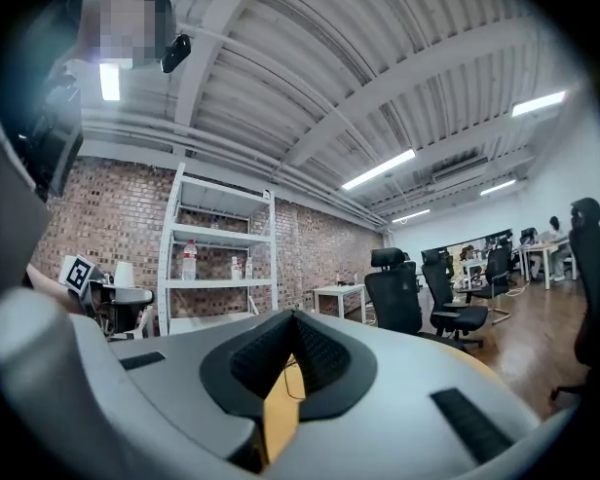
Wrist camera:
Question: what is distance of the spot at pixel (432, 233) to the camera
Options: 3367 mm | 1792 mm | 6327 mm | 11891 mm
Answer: 3367 mm

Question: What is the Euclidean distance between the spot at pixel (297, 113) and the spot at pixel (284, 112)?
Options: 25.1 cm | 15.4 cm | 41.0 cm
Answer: 15.4 cm

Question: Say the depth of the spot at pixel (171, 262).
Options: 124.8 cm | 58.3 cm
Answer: 124.8 cm

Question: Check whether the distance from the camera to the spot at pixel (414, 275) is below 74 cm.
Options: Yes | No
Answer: No

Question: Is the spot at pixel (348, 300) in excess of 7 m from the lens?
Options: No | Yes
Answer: No

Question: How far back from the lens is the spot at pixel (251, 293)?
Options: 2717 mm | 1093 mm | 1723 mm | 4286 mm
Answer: 1723 mm

